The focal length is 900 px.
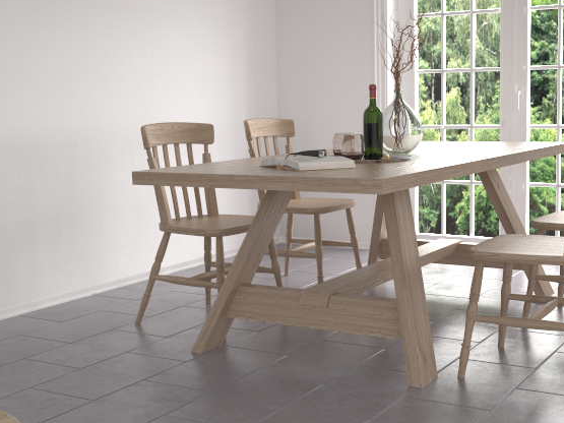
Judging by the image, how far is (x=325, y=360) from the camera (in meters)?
3.46

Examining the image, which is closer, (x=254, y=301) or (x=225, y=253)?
(x=254, y=301)

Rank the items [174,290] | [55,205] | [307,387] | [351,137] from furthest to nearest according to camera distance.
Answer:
1. [174,290]
2. [55,205]
3. [351,137]
4. [307,387]

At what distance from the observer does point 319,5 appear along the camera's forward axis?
19.6 feet

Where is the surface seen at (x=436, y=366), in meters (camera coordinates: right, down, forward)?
(0.57, 0.58, 3.34)

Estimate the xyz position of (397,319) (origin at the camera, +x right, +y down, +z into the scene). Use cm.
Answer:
(42, 39, 325)

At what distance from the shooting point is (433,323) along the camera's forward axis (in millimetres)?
3968

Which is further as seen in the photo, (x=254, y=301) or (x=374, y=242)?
(x=374, y=242)

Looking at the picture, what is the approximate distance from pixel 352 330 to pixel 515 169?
265 centimetres

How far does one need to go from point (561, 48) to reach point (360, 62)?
4.17 feet

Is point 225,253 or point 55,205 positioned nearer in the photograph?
point 55,205

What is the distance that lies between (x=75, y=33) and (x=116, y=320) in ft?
4.88

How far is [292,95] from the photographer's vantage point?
6.15 m

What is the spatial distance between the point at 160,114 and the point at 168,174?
2.05 m

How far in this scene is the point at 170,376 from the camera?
3.31 metres

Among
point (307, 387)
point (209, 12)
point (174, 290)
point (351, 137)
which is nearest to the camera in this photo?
point (307, 387)

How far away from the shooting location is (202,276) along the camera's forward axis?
4026mm

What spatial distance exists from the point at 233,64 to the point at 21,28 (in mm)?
1731

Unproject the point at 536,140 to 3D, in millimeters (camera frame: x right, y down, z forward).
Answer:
(1570, -436, 5510)

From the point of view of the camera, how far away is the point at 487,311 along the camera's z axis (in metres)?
4.16

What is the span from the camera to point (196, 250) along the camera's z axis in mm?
5526

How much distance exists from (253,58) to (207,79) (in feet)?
1.74

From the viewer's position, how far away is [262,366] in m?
3.40
